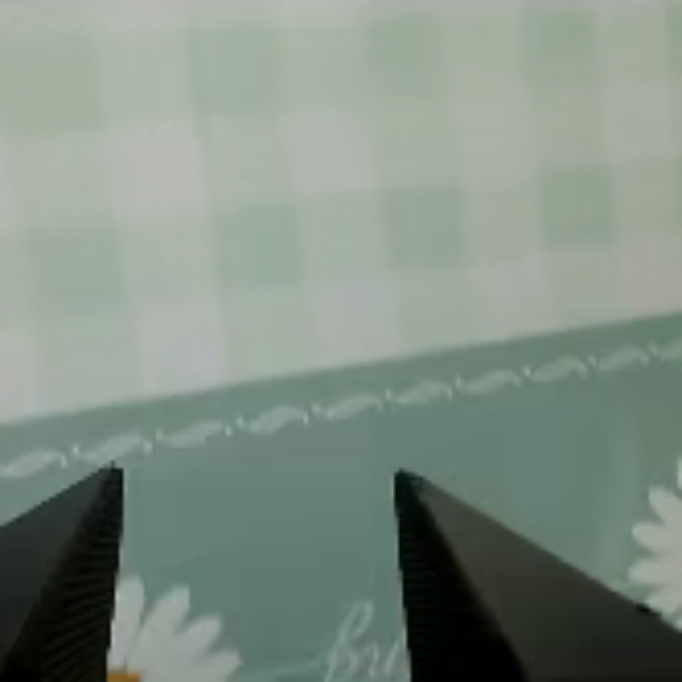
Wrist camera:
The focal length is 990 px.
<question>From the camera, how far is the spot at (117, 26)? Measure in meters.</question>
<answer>0.396m</answer>
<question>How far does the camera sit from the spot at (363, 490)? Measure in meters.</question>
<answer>0.439m</answer>
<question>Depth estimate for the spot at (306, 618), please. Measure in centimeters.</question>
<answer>43.0cm</answer>
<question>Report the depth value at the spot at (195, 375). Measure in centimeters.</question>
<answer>41.2cm</answer>
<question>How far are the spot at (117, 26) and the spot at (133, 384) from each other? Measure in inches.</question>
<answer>5.7in</answer>
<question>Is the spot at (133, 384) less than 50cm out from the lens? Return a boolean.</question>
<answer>true</answer>
